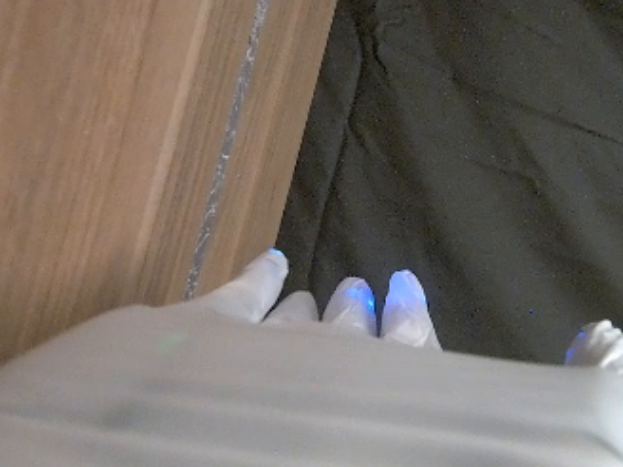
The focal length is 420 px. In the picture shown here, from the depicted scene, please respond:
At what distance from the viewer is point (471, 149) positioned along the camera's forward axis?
56.7cm

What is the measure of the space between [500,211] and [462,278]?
0.333 feet

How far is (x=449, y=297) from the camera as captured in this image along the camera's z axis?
0.545 metres

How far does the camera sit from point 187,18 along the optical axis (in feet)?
0.735

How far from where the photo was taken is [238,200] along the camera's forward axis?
367 millimetres

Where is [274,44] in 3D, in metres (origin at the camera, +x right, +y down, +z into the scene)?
(-0.027, -0.141, 0.364)

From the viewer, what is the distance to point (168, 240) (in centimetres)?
25.7

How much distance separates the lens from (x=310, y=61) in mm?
509

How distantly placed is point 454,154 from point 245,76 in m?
0.347

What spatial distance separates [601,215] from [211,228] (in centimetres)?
53.1

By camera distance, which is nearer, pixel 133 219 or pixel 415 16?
pixel 133 219

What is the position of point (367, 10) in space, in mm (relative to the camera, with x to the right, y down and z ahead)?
(81, -280, 596)

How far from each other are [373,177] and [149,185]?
386 mm

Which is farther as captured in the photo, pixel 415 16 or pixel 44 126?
pixel 415 16

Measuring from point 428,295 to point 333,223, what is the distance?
0.155 m

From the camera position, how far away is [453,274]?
0.549 metres

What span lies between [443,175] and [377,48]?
0.604 ft

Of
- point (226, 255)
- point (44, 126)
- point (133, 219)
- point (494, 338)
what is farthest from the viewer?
point (494, 338)

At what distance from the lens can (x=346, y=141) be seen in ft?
1.892

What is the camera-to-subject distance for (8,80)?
0.449 feet

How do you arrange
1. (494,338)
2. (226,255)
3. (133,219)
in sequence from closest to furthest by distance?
(133,219) < (226,255) < (494,338)

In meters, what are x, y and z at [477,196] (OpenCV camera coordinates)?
(0.230, -0.047, 0.559)

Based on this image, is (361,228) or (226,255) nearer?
(226,255)
